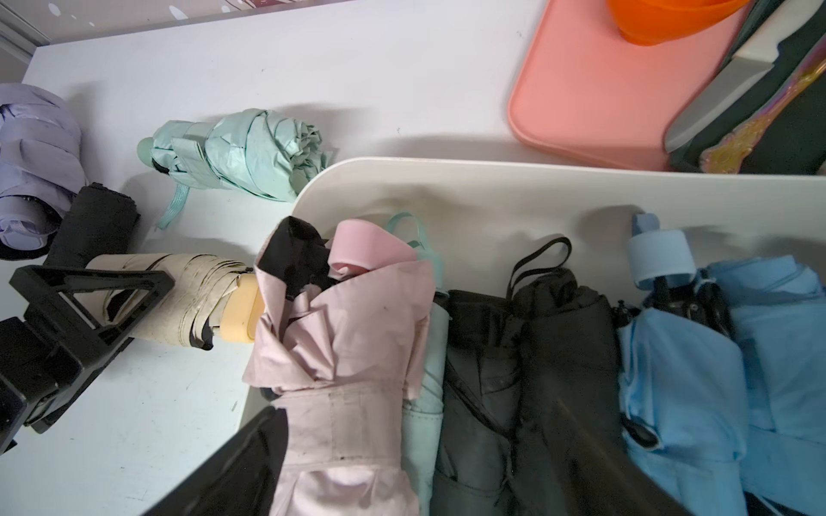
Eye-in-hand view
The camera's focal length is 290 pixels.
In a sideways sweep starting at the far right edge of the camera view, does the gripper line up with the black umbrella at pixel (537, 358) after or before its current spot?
before
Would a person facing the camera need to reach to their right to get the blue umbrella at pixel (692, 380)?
no
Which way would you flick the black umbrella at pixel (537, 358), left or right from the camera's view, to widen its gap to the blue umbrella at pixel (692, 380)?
left
